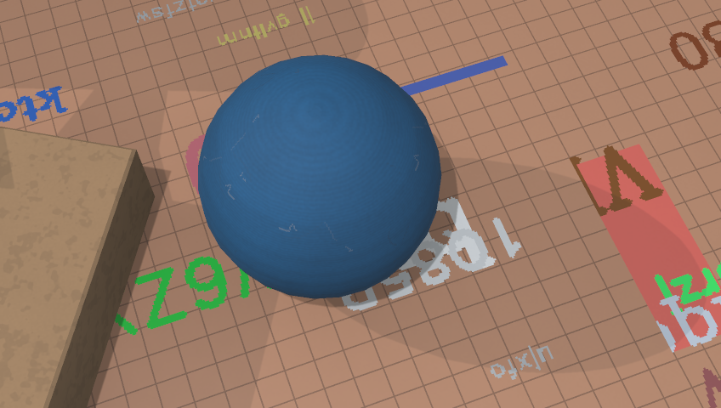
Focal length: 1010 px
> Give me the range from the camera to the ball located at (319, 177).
0.223 m
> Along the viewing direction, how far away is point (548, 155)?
0.291 m
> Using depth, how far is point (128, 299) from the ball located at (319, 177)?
0.078 m
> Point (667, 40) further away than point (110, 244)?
Yes
